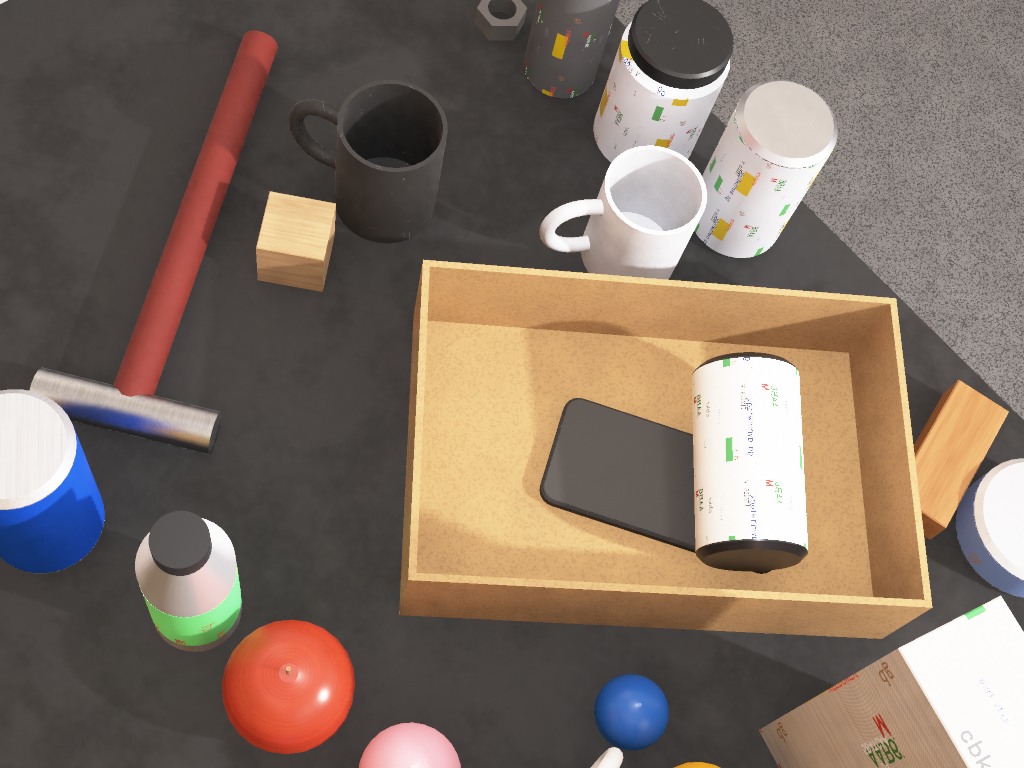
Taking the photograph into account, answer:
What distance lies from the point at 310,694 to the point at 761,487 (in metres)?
0.281

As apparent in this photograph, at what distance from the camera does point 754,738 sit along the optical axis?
2.655 feet

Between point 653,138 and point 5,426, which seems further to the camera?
point 653,138

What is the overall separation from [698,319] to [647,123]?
5.34 inches

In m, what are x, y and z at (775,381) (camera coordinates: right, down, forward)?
(0.158, -0.002, 0.817)

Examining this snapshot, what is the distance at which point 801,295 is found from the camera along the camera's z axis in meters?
0.852

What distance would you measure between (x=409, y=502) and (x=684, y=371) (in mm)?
222

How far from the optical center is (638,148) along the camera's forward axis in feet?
2.865

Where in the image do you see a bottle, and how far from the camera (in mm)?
(190,581), 688 mm

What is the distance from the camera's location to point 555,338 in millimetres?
897

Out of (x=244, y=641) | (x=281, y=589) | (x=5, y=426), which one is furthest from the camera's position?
(x=281, y=589)

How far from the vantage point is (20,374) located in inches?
32.96

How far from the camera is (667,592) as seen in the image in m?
0.760

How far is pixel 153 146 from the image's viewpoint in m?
0.916

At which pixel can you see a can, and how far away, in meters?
(764, 166), 0.844 meters

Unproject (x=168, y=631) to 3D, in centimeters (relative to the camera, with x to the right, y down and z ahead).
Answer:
(-18.9, 13.6, 75.0)

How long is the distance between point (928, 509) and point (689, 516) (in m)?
0.152

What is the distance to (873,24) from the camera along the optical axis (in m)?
1.944
